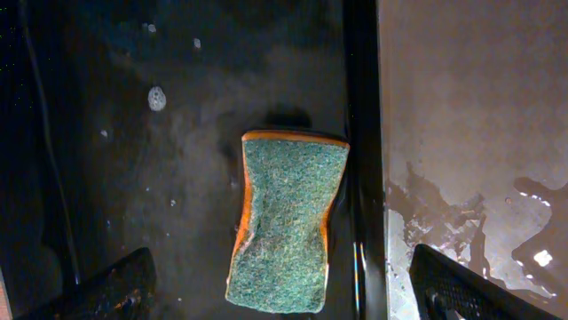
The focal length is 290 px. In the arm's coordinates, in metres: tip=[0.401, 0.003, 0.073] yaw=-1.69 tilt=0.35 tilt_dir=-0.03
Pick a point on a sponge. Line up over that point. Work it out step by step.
Sponge: pixel (295, 160)
Spot straight below the gripper: (285, 216)
Offset right in the image ~ 0.005 m
Offset up in the image ~ 0.029 m
Image right, in the arm's axes = (cos(yaw), sin(yaw)) = (cos(-1.69), sin(-1.69)) = (-0.119, -0.993)
Image up, in the arm's axes = (-sin(yaw), cos(yaw)) = (0.993, -0.119)
Move = offset right * image right + offset up * image up = 0.005 * (-0.119, -0.993) + 0.029 * (0.993, -0.119) = (0.028, -0.008) m
Target = tip + move = (0.401, 0.003) + (0.028, -0.008) = (0.429, -0.005) m
Distance to move = sqrt(0.028**2 + (-0.008)**2) = 0.029 m
Lined up already (within 0.02 m)? 0.029 >= 0.02, so no
